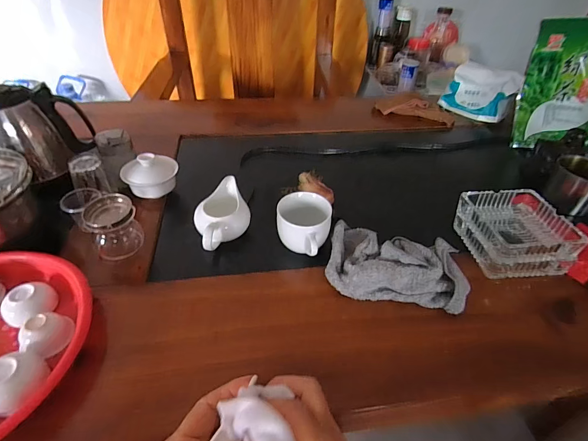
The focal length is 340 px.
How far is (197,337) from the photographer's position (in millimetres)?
403

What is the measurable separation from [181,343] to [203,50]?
1.527 meters

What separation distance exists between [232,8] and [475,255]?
131.8 cm

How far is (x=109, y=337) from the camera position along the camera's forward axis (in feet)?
1.385

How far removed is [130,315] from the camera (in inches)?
17.08

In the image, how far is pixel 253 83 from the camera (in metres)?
1.472

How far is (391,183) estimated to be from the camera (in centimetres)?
63.7

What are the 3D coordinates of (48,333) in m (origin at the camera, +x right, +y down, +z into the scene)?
(-0.260, 0.120, 0.376)

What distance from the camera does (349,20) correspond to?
1.538 metres

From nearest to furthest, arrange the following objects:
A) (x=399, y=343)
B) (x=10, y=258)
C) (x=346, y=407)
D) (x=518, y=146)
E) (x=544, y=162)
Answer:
(x=346, y=407) → (x=399, y=343) → (x=10, y=258) → (x=544, y=162) → (x=518, y=146)

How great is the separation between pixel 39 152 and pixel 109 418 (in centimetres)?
46.4

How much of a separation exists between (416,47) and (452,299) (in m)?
1.390

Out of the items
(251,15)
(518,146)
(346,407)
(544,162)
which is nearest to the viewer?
(346,407)

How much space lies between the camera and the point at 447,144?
763 mm

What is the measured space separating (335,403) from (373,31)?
5.355 ft

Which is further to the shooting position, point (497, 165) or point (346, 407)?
point (497, 165)

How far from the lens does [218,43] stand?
155.0 centimetres

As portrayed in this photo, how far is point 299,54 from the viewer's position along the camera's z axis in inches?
63.27

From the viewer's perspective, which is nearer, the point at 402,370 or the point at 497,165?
the point at 402,370

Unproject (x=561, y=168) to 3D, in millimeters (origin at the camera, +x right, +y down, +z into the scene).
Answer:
(459, -89, 570)

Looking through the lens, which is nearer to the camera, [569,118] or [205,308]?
[205,308]

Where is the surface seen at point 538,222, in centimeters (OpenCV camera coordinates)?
(36.0, 0.3, 49.1)

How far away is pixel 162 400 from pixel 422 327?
29.8cm
